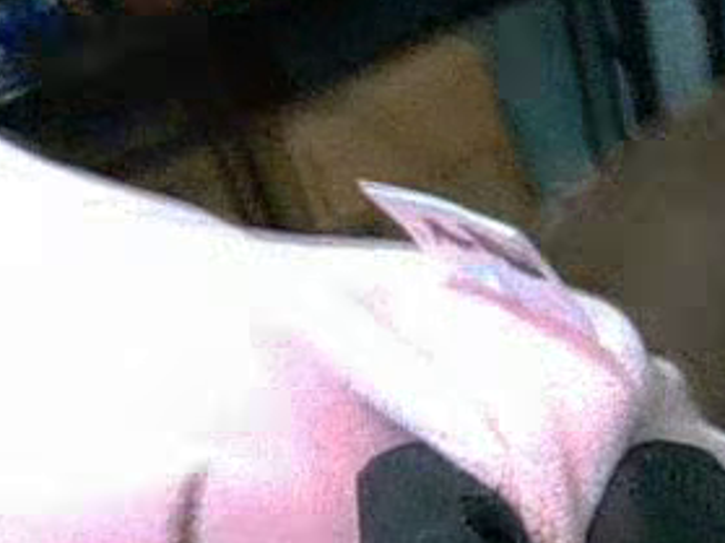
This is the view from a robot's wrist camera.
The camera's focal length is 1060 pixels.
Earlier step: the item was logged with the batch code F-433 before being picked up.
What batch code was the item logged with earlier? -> The item was logged with batch code F-433.
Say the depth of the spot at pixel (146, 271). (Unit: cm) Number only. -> 13.2
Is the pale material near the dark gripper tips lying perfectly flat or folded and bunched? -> Folded and bunched
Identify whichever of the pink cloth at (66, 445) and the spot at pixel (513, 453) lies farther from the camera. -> pink cloth at (66, 445)
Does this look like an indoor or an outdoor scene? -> Indoor
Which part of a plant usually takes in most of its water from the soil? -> The roots
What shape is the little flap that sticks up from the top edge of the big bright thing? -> It is a pointed flap, a bit like a fin or a small triangle.
